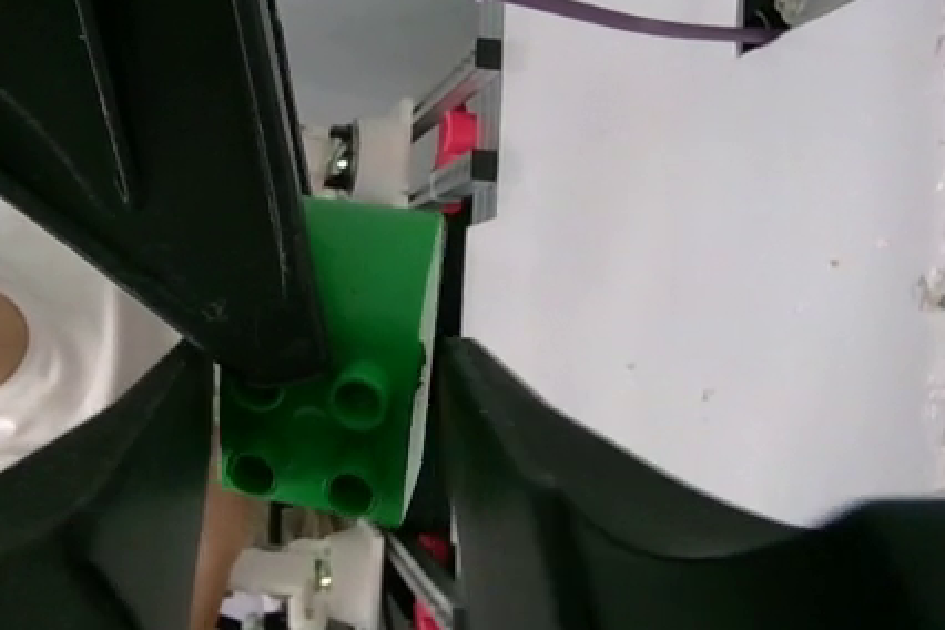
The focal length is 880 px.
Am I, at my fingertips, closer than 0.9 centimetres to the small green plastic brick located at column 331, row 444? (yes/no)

no

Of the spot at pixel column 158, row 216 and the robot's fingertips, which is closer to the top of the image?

the spot at pixel column 158, row 216

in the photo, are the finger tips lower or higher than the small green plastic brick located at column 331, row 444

higher

